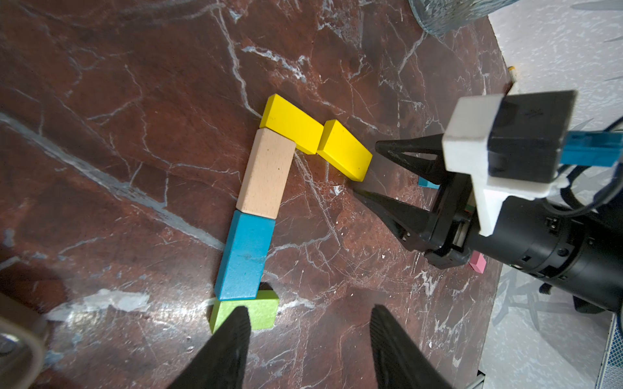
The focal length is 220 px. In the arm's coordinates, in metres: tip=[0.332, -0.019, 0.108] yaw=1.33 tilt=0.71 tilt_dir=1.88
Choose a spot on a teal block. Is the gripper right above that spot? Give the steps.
Teal block: at (244, 256)
Where the gripper would land: (245, 255)
Gap right in the picture ≈ 0.000 m
Gap up in the picture ≈ 0.000 m
Picture right, in the arm's axes = (cos(yaw), sin(yaw)) = (cos(1.33), sin(1.33)) = (0.238, 0.971)
Picture up, in the arm's axes = (-sin(yaw), cos(yaw)) = (-0.971, 0.238)
Move = gap right * picture right + gap up * picture up = 0.000 * (0.238, 0.971) + 0.000 * (-0.971, 0.238) = (0.000, 0.000) m
New position = tip + move = (0.332, -0.019) + (0.000, 0.000) = (0.332, -0.019) m
Distance to move = sqrt(0.000^2 + 0.000^2) = 0.000 m
Lined up (within 0.02 m)? 0.000 < 0.02, so yes
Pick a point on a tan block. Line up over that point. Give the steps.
Tan block: at (266, 175)
Where the gripper would land: (245, 255)
Gap right in the picture ≈ 0.017 m
Gap up in the picture ≈ 0.055 m
Picture right, in the arm's axes = (cos(yaw), sin(yaw)) = (cos(1.33), sin(1.33)) = (0.238, 0.971)
Picture up, in the arm's axes = (-sin(yaw), cos(yaw)) = (-0.971, 0.238)
Move = gap right * picture right + gap up * picture up = 0.017 * (0.238, 0.971) + 0.055 * (-0.971, 0.238) = (-0.049, 0.030) m
New position = tip + move = (0.332, -0.019) + (-0.049, 0.030) = (0.283, 0.011) m
Distance to move = sqrt((-0.049)^2 + 0.030^2) = 0.057 m
Lined up already (within 0.02 m)? 0.057 >= 0.02, so no
